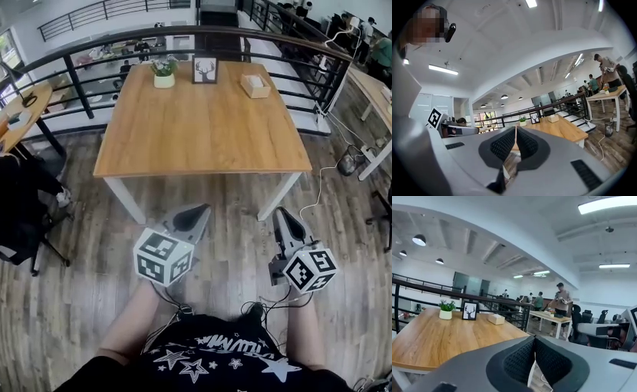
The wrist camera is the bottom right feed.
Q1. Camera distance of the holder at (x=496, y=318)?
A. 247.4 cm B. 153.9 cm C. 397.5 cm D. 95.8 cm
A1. D.

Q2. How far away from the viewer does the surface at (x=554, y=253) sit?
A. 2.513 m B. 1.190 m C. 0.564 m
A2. A.

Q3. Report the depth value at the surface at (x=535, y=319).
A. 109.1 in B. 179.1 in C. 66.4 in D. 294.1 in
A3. B.

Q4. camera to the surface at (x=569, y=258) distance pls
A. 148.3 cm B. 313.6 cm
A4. B.

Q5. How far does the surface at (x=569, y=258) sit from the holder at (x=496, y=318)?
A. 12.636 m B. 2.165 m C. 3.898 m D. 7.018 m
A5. C.

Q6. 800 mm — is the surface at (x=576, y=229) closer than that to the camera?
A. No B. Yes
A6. A.

